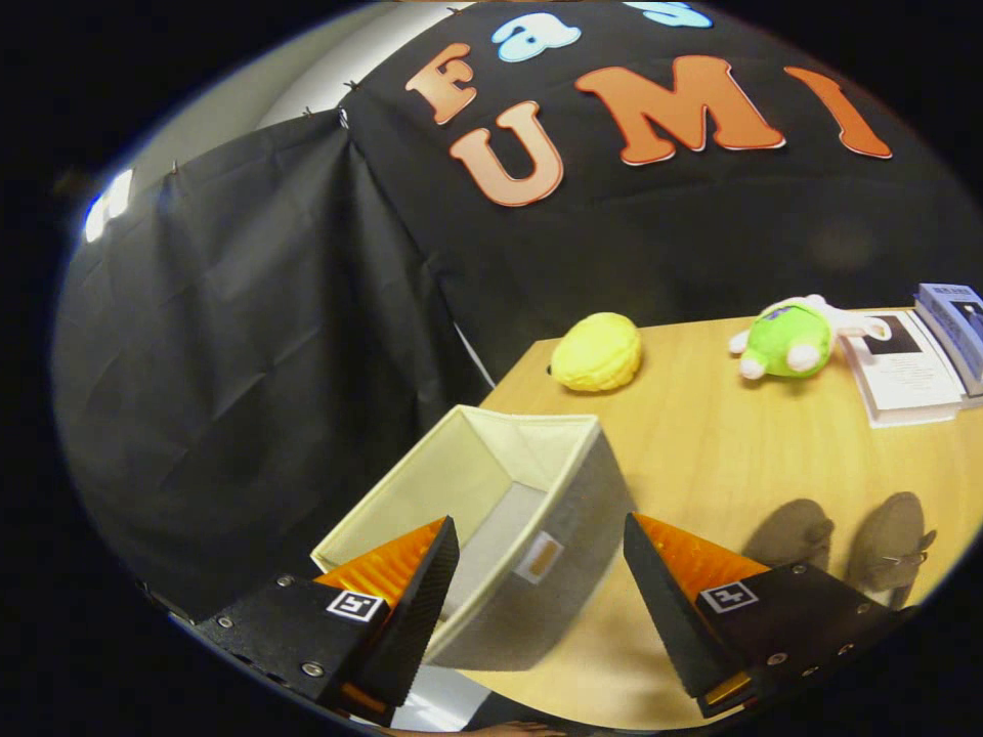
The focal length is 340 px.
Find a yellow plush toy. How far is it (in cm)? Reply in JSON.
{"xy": [596, 352], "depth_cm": 52.9}
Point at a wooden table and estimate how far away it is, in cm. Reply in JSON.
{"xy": [733, 450], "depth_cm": 34.7}
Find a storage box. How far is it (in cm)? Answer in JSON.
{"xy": [486, 513], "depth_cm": 40.2}
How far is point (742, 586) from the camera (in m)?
0.06
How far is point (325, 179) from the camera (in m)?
0.74
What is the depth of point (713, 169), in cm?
46.4
